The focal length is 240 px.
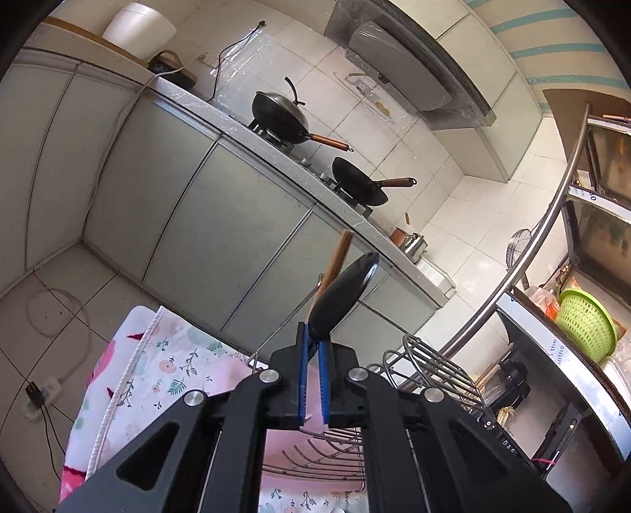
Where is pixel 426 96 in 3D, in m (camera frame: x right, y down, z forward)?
(0.609, -0.929, 0.968)

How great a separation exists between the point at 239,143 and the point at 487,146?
1213 mm

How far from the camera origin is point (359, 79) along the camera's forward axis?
42.80 inches

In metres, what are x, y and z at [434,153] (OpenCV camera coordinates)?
(0.787, -0.749, 1.323)

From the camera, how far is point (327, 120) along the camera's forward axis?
118.4 cm

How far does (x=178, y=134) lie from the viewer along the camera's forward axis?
2.077 ft

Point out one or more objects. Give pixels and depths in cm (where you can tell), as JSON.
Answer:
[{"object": "floral cloth", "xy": [158, 367], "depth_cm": 23.8}, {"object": "black spoon", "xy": [341, 294], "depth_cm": 10.7}, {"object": "wire rack", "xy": [430, 367]}]

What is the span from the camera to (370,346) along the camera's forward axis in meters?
1.116

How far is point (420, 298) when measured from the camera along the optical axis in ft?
3.396

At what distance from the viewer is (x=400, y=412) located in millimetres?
61

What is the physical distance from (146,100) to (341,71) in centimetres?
105.3

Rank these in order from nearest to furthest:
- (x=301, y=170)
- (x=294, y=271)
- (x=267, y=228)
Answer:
(x=301, y=170) < (x=267, y=228) < (x=294, y=271)

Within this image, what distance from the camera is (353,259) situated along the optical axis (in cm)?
90.6

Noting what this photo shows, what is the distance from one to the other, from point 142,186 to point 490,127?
1624 mm

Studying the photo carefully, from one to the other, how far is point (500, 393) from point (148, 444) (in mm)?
823

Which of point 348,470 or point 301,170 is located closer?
point 348,470

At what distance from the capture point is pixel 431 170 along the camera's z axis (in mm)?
1370

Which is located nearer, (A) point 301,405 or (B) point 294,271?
(A) point 301,405
